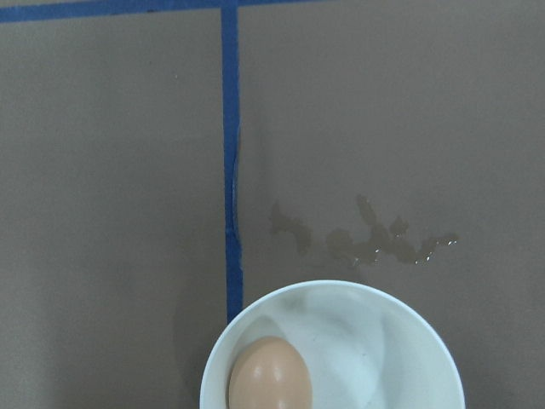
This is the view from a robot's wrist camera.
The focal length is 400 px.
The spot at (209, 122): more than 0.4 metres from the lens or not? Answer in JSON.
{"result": false}
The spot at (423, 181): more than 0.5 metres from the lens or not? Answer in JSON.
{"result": false}
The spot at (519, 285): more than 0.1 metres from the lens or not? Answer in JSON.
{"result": true}
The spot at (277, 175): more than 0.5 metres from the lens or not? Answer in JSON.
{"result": false}
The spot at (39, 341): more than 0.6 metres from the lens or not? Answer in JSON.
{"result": false}
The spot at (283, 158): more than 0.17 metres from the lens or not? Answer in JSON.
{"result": true}
